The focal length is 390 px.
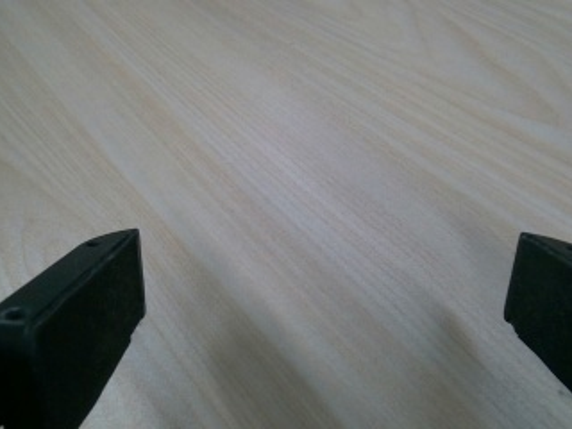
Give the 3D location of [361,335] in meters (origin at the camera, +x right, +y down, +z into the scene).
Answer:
(0.022, 0.036, 0.115)

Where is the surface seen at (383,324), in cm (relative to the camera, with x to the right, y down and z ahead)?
(2.9, 3.3, 11.6)

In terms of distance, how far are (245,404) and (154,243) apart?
60mm

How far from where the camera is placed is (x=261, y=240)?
0.13 meters

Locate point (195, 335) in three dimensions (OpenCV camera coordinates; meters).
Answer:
(-0.027, 0.037, 0.118)

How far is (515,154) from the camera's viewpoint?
14.0 cm

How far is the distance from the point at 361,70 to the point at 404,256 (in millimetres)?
84

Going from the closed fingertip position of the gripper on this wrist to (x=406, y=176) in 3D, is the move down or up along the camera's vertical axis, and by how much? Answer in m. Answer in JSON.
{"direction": "up", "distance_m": 0.020}

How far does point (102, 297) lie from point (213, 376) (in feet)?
0.17

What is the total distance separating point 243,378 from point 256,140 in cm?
8.5

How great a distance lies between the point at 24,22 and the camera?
197 millimetres

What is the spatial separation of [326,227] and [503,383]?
0.07 meters

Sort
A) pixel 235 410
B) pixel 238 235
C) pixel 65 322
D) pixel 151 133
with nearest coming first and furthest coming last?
pixel 65 322 < pixel 235 410 < pixel 238 235 < pixel 151 133

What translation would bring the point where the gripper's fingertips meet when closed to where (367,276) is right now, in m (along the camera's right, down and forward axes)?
(0.017, 0.013, 0.010)

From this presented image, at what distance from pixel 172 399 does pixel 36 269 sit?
67 millimetres

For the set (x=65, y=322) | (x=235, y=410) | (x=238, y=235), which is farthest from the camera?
(x=238, y=235)

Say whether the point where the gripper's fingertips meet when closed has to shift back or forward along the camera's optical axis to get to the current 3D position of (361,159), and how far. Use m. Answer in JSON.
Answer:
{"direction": "forward", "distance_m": 0.031}

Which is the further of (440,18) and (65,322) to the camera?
(440,18)

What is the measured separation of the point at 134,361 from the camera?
116mm

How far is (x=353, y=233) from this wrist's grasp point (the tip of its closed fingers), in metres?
0.02

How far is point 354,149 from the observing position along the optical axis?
0.15 m

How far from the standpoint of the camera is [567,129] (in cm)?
14.3

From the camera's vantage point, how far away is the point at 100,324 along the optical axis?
0.07 m

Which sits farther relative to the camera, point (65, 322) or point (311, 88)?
point (311, 88)

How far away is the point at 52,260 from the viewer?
0.13m

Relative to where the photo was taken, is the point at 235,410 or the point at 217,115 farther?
the point at 217,115

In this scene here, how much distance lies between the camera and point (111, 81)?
172mm
